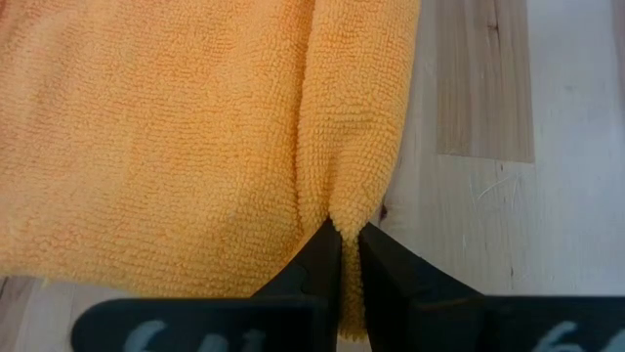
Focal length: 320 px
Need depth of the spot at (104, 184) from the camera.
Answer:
11.1 cm
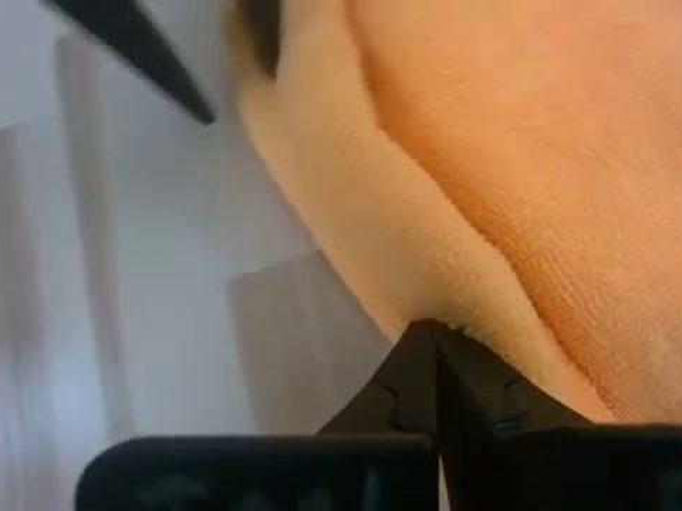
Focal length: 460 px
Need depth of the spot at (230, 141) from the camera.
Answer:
14.4 cm
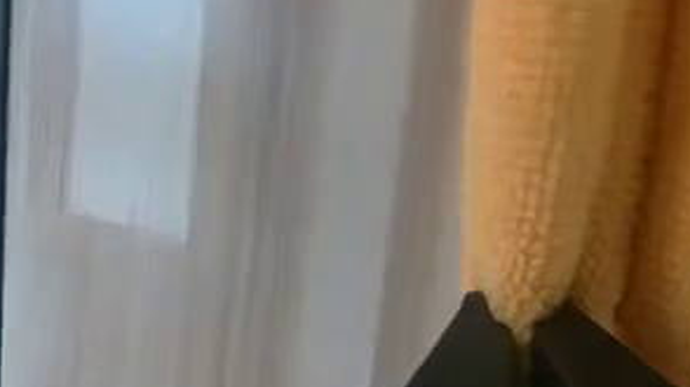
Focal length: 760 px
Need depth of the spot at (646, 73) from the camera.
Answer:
9.6 cm
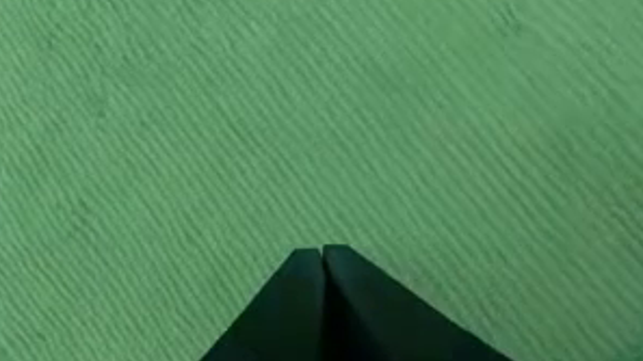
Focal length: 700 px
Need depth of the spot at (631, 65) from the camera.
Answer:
12.3 cm
